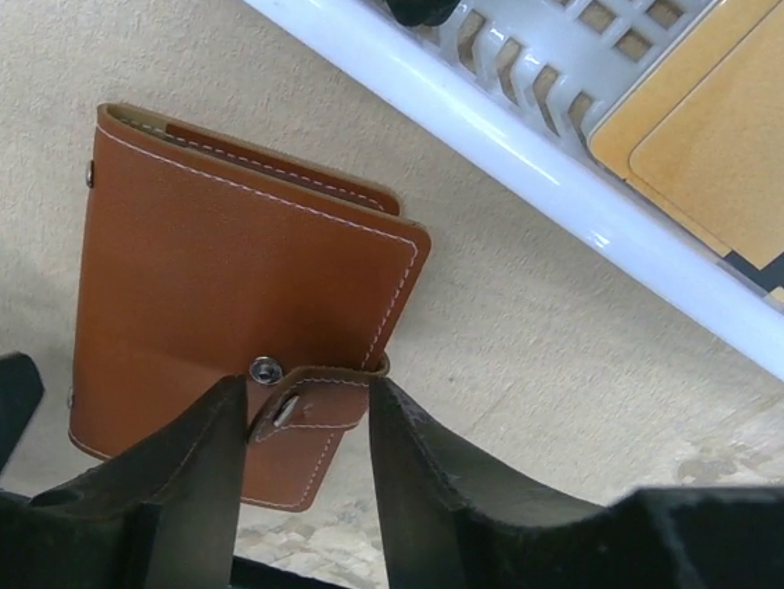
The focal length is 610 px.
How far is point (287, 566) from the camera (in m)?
0.226
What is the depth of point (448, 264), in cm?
15.2
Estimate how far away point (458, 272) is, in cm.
15.3
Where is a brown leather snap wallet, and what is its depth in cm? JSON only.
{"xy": [257, 256], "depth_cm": 13.7}
